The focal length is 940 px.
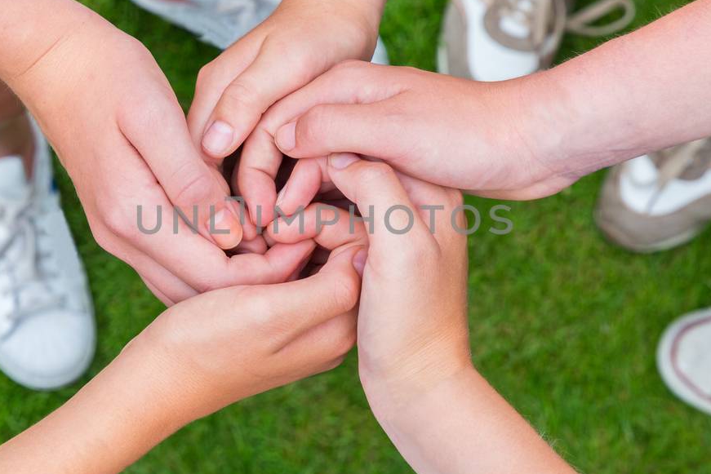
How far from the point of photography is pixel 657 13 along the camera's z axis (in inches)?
95.7

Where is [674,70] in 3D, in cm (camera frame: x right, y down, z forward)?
(39, -21, 118)

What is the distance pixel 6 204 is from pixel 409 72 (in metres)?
1.09

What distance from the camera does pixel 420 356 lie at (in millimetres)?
1327

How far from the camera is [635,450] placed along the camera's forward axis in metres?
2.31

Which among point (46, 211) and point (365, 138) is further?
point (46, 211)

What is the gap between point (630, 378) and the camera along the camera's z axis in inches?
92.0

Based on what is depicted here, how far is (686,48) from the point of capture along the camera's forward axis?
117cm

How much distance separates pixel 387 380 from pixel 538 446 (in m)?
0.23

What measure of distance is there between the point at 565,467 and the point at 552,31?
141 cm

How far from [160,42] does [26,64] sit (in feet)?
3.70

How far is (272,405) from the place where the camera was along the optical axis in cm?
224

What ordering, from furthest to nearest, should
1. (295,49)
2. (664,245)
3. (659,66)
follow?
(664,245)
(295,49)
(659,66)

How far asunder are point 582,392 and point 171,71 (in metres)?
1.30

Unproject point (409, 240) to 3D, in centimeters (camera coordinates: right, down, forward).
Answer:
(7, 0, 131)

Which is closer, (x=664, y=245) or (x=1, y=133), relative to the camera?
(x=1, y=133)

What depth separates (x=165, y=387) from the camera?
4.17 ft

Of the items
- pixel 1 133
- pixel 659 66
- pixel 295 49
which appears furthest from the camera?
pixel 1 133

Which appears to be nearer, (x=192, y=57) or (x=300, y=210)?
(x=300, y=210)

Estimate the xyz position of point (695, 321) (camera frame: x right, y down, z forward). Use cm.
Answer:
(83, 20, 233)

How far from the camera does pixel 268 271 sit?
1.39 meters

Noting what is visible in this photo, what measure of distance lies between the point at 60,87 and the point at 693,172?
154 cm

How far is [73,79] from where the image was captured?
1310mm
